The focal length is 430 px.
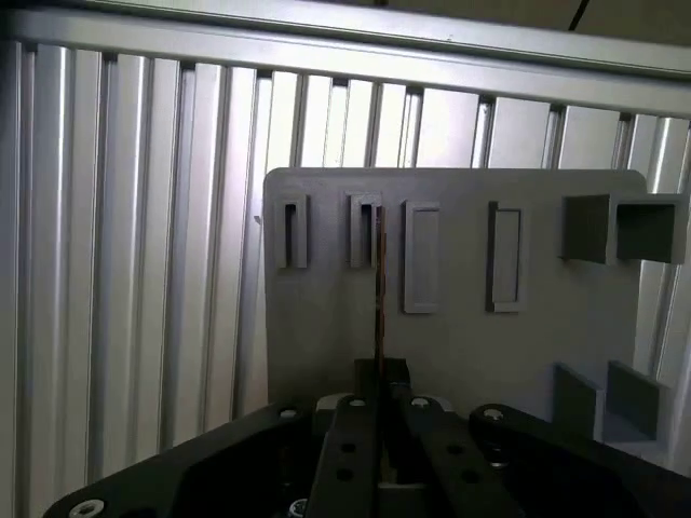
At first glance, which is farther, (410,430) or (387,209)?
(387,209)

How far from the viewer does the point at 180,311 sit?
233 mm

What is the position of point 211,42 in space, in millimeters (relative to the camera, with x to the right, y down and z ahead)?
(-70, -114, 218)

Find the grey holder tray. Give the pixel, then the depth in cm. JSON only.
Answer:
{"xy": [464, 345], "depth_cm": 23.4}

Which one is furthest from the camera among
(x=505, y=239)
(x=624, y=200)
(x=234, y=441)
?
(x=505, y=239)

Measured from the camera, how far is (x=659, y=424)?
0.674ft

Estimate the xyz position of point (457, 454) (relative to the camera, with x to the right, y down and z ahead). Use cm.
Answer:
(2.3, 4.0, 9.0)

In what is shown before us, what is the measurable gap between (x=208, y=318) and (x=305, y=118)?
120 millimetres

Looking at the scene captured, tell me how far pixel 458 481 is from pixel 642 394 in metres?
0.19

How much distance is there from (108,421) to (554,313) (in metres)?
0.26

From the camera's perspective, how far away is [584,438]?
0.10 metres

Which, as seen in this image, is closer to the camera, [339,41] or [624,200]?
[624,200]

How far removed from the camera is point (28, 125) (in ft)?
0.72

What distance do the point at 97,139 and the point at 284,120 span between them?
3.86 inches

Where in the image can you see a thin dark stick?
[378,292]

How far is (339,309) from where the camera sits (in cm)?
22.8

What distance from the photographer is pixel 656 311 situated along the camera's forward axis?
24.5 cm

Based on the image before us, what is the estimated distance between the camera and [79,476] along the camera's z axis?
0.788 ft

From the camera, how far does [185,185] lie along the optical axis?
0.23 m
